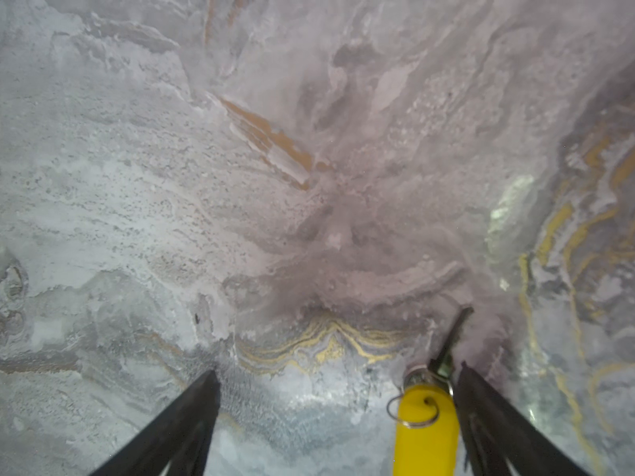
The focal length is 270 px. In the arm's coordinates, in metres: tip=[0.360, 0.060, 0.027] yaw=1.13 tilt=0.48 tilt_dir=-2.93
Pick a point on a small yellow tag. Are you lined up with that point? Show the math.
Small yellow tag: pixel (426, 433)
Where the gripper would land: (344, 360)
Gap right in the picture ≈ 0.033 m
Gap up in the picture ≈ -0.018 m
Picture right, in the arm's axes = (cos(yaw), sin(yaw)) = (cos(1.13), sin(1.13)) = (0.427, 0.904)
Picture up, in the arm's axes = (-sin(yaw), cos(yaw)) = (-0.904, 0.427)
Move = gap right · picture right + gap up · picture up = 0.033 · (0.427, 0.904) + (-0.018) · (-0.904, 0.427) = (0.030, 0.022) m
Goal = tip + move = (0.360, 0.060) + (0.030, 0.022) = (0.390, 0.082) m
Length of the move = √(0.030² + 0.022²) = 0.037 m
Lined up (within 0.02 m)? 0.037 ≥ 0.02, so no
